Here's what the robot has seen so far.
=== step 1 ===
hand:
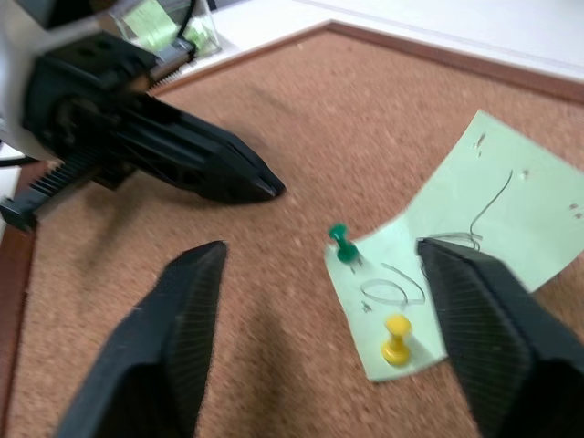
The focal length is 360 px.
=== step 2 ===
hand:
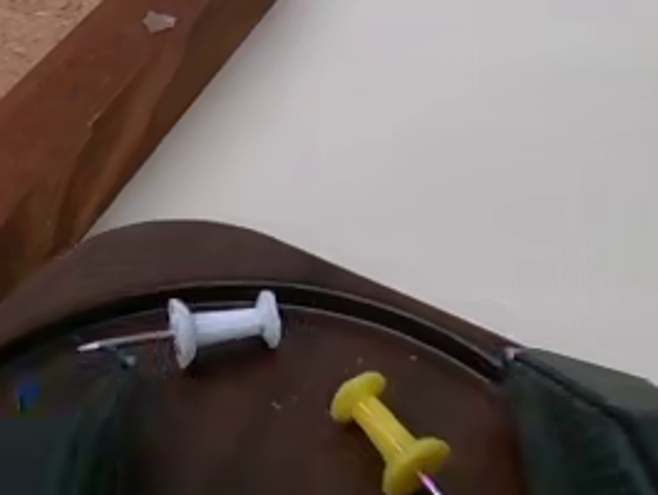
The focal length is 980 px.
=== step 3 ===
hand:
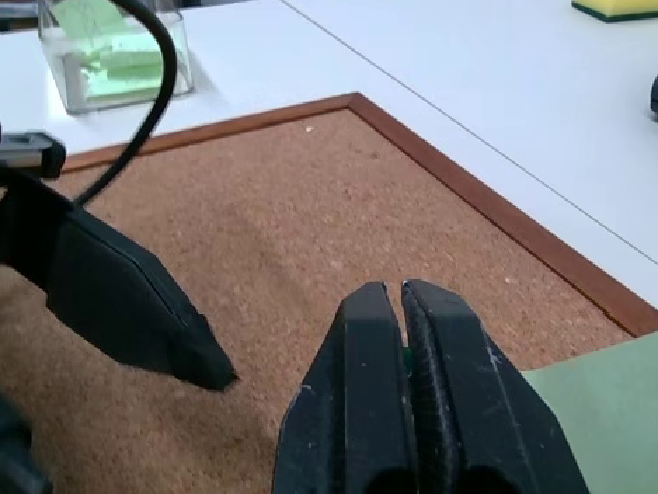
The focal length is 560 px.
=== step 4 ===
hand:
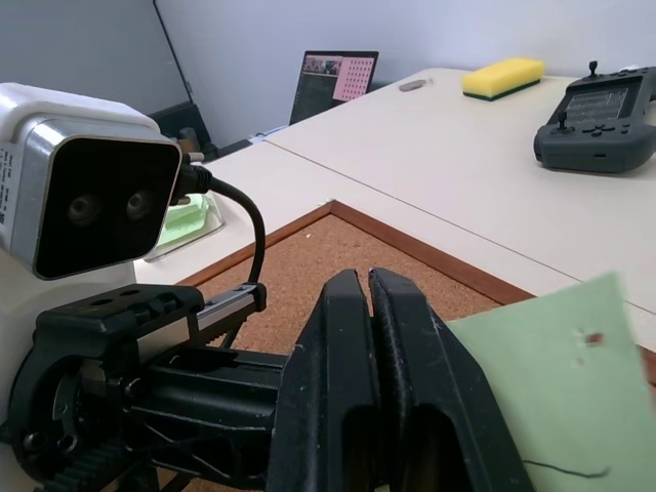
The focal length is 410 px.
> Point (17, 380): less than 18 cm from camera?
Yes
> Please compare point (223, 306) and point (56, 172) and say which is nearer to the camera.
Point (56, 172)
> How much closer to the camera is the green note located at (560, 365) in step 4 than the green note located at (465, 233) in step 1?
4.6 cm
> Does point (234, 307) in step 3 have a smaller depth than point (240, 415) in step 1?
No
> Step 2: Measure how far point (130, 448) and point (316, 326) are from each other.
2.6 cm
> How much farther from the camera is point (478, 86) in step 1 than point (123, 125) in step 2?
4.8 cm
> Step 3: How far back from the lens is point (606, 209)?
29.2 cm
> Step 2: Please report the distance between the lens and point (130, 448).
9.7 cm
